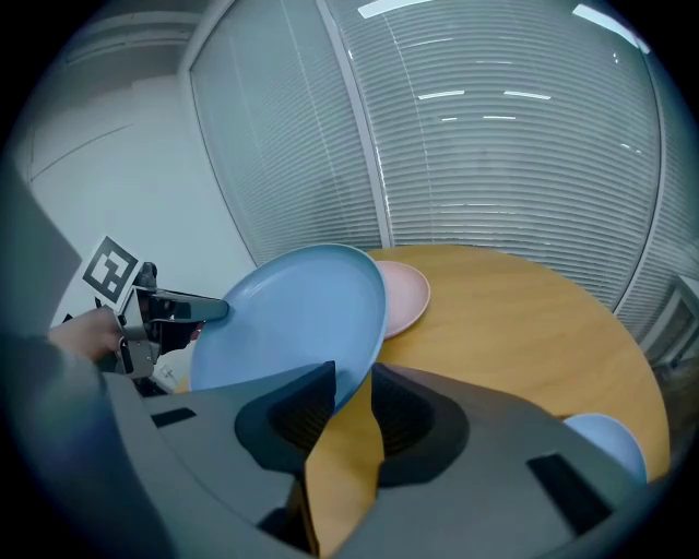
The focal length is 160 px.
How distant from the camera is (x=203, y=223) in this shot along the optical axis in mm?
931

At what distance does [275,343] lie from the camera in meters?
0.158

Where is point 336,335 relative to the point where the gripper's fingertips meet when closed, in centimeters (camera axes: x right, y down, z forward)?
(-0.6, -0.2, 3.9)

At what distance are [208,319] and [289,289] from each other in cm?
12.0

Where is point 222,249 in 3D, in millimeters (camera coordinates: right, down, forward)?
(-976, -229, 1061)

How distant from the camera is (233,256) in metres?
1.134

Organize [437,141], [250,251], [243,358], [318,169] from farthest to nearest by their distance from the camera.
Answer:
[250,251] > [318,169] > [437,141] > [243,358]

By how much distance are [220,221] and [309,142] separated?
0.945m

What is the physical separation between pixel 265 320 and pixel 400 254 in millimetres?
462

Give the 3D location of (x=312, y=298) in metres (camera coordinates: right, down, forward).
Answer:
(-0.042, 0.021, 0.181)

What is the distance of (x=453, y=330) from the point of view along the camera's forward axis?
25.0cm

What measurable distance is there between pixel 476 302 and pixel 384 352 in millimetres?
210

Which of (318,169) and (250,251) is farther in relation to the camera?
(250,251)

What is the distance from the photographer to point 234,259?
1.146m

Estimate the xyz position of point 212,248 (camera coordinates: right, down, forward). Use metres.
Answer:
(-1.026, -0.232, 1.006)

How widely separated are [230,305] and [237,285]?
0.099 ft

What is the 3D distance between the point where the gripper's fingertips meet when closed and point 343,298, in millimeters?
65

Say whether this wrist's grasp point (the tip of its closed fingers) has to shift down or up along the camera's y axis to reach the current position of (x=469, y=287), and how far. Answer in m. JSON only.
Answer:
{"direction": "up", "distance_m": 0.035}

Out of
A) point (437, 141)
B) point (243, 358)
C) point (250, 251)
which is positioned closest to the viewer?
point (243, 358)

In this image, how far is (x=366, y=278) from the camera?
0.526ft

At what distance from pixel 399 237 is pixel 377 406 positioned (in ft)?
2.045

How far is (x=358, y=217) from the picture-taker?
65.9 cm

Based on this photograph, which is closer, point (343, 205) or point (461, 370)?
point (461, 370)

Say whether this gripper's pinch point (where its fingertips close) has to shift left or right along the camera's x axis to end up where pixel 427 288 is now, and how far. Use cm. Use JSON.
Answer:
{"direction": "right", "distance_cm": 15.7}

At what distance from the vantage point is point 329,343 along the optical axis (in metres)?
0.144

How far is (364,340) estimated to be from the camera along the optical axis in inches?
5.25
